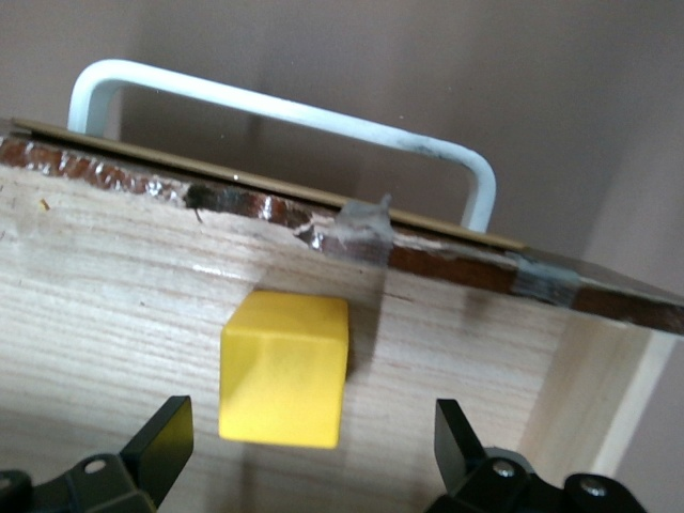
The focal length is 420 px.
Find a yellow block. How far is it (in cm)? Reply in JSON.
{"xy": [283, 341], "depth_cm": 15.8}
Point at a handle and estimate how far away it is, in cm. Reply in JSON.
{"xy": [103, 77], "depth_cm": 15.3}
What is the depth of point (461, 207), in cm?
30.8
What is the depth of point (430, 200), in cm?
30.7
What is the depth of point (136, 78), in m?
0.153
